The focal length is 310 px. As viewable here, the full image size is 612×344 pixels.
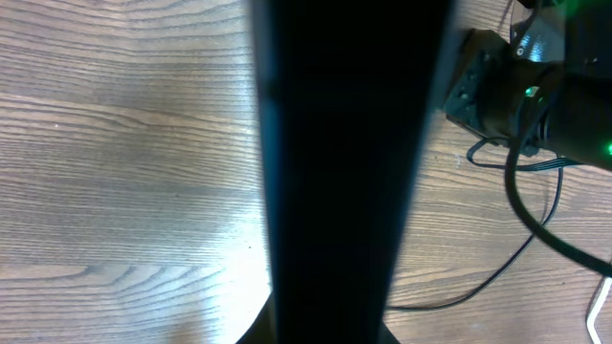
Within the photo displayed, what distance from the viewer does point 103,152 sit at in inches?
11.42

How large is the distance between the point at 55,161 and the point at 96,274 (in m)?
0.120

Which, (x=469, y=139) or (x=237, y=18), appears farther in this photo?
(x=469, y=139)

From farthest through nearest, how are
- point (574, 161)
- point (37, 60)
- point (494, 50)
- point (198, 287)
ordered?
point (198, 287)
point (37, 60)
point (494, 50)
point (574, 161)

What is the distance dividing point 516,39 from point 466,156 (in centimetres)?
17.3

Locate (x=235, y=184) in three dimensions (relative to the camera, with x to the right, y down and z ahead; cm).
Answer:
(-7.4, 1.3, 32.6)

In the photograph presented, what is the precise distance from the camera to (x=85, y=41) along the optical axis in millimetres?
266

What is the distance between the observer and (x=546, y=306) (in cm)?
48.0

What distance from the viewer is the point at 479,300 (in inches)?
17.52

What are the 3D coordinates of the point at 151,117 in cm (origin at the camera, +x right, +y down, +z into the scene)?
(-14.7, -5.2, 29.2)

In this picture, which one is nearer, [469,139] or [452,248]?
[469,139]

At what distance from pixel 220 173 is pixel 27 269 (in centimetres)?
20.7

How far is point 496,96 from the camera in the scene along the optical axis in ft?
0.738

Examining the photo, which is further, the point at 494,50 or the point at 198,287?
the point at 198,287

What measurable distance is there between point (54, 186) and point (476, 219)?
47.8 cm

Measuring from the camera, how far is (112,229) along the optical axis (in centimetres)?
30.9

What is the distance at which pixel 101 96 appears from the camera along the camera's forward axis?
0.279m

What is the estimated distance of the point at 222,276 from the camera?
0.347 m

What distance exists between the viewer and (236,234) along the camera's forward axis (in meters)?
0.339

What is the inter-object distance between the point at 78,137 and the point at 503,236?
0.516 meters

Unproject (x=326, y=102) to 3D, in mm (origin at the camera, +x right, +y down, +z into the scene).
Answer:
(15, -55, 245)

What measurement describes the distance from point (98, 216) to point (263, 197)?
161 mm

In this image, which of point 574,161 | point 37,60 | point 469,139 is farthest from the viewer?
point 469,139
